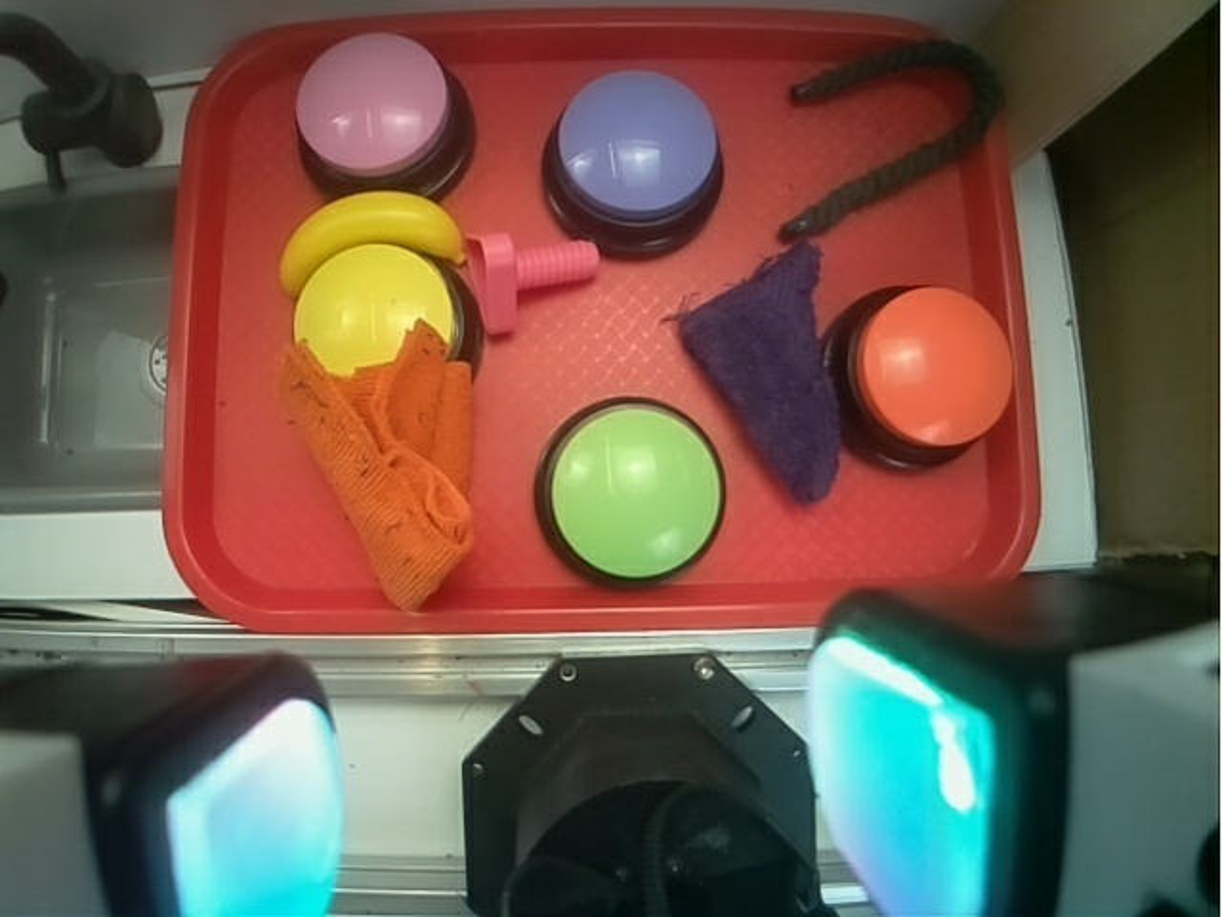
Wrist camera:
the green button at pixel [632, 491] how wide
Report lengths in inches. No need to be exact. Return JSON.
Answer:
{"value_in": 3}
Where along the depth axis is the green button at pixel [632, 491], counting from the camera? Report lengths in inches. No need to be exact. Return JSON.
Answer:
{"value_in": 10}
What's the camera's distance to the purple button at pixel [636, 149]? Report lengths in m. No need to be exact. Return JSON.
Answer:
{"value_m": 0.28}
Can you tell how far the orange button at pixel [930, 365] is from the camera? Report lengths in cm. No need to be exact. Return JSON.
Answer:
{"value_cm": 27}
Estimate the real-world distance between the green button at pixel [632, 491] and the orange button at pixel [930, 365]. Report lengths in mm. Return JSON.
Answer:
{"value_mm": 142}
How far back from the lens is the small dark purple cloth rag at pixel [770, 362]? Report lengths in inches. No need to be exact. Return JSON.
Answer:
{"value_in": 11}
